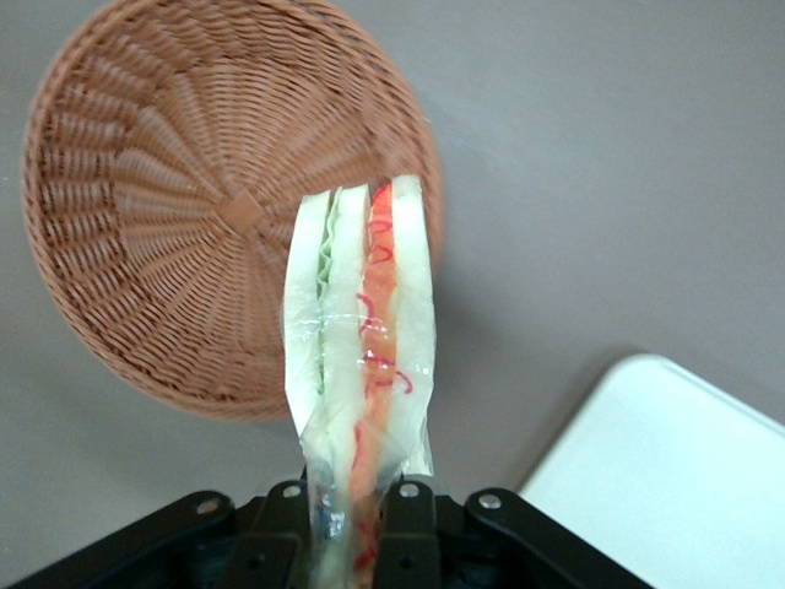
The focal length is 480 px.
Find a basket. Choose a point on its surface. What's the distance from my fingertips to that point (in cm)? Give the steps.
Where the fingertips would meet: at (360, 453), depth ≈ 16.3 cm
Basket: at (187, 119), depth ≈ 34.5 cm
Forward = object depth - fingertip depth = 34.5 - 16.3 = 18.2 cm
Right of the fingertips ≈ -14.0 cm
Down from the fingertips ≈ -18.5 cm
Straight-line distance = √(forward² + right² + down²) = √(18.2² + (-14.0)² + (-18.5)²) = 29.5 cm
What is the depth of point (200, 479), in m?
0.423
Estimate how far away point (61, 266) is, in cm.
34.3
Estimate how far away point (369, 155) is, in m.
0.335
